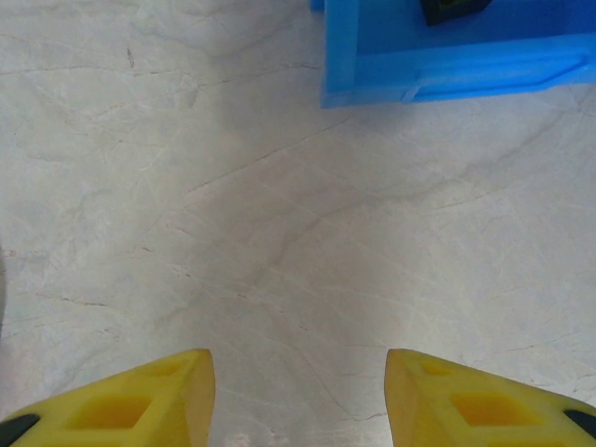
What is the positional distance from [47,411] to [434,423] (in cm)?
6.1

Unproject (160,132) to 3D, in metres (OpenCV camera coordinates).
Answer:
(-0.077, -0.051, 0.227)

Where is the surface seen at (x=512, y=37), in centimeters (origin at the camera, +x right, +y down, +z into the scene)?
(11.8, -10.2, 22.2)

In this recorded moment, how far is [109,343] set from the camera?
0.760 ft

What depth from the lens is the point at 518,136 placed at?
22.8 cm

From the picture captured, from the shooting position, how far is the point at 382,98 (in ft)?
0.63

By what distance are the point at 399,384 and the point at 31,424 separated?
6.4cm

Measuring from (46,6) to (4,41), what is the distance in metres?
0.03

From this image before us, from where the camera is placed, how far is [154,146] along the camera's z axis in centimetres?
22.8

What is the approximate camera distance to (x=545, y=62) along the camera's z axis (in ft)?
0.57

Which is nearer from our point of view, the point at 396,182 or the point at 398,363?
the point at 398,363

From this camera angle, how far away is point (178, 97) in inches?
8.93

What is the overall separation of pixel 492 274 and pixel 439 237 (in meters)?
0.04

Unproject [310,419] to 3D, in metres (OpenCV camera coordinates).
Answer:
(0.007, 0.112, 0.234)

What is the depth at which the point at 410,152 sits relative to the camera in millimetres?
228

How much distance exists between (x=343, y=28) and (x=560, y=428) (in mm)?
135

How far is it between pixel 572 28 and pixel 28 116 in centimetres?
30.4

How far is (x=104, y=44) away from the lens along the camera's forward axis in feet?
0.74

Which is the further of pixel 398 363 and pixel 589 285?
pixel 589 285

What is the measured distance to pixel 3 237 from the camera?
229mm

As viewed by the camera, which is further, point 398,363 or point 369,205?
point 369,205
